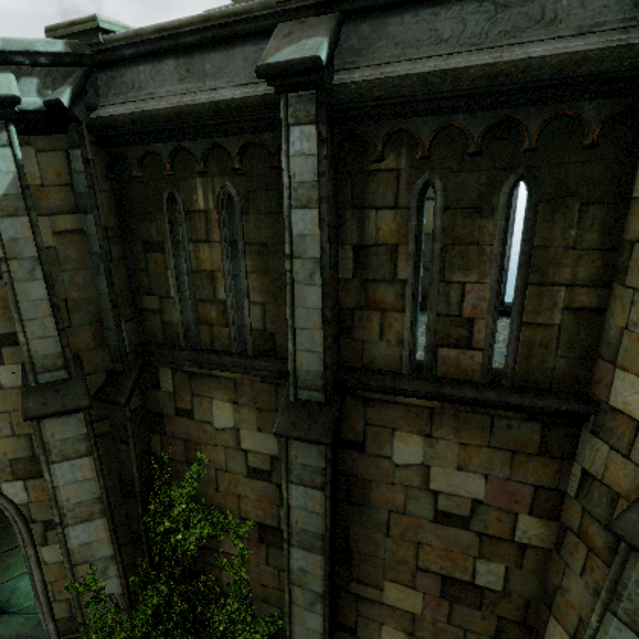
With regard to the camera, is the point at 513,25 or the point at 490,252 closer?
the point at 513,25

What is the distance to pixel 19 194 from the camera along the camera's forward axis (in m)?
6.65

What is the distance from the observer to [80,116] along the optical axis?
6855 mm

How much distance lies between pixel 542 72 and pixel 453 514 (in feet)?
17.7

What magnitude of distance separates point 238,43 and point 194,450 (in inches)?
245

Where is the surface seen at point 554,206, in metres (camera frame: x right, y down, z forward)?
(2.47, -1.17, 5.70)

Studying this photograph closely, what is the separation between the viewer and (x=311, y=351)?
22.0 feet

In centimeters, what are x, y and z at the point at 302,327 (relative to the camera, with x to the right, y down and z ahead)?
(-26, 13, 666)

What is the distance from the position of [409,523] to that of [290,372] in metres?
2.90

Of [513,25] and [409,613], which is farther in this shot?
[409,613]

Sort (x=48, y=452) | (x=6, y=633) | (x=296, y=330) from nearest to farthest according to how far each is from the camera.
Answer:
1. (x=296, y=330)
2. (x=48, y=452)
3. (x=6, y=633)

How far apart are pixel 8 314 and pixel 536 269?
7.43 m

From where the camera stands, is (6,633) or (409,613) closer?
(409,613)

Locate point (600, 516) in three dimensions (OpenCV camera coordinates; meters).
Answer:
(3.19, 2.29, 5.81)

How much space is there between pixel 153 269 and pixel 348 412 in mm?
3864

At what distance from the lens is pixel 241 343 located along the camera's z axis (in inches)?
305

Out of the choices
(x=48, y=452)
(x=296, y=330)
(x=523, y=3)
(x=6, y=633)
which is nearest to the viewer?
(x=523, y=3)

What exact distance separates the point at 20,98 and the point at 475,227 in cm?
586

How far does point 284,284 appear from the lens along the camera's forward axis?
7.06 m

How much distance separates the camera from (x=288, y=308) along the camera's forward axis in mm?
6607

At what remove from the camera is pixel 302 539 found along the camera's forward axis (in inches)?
287

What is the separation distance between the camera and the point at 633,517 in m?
4.74

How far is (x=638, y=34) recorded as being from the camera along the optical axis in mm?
4929
